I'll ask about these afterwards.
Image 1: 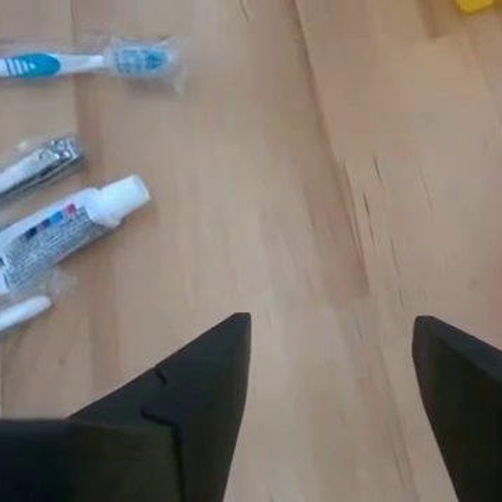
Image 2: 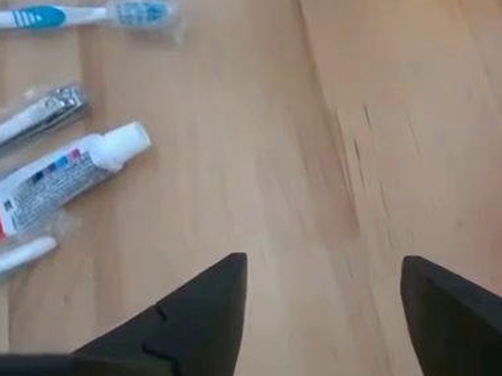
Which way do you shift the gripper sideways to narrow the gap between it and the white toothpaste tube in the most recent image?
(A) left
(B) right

(A) left

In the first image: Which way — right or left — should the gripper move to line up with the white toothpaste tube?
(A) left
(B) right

(A) left

